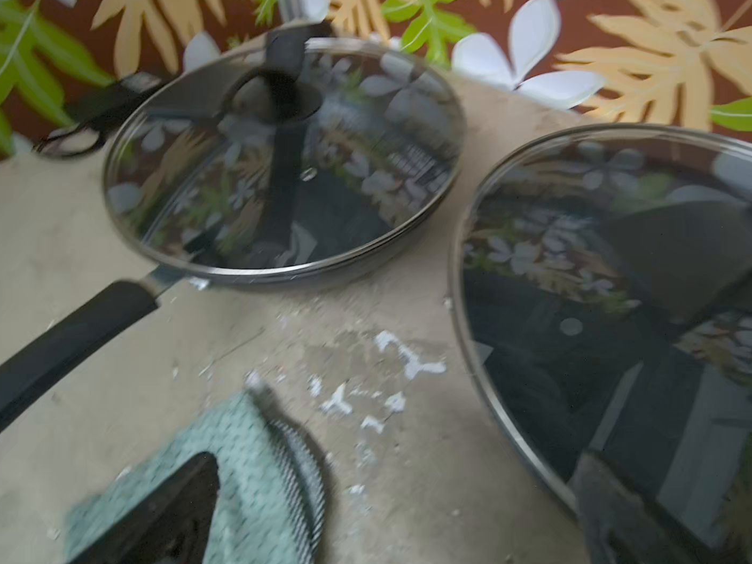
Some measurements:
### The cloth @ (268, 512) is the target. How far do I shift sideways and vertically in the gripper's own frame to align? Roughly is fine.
Move the gripper 3 in to the left and 6 in down.

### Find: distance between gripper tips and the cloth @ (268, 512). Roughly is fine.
7 in, roughly.

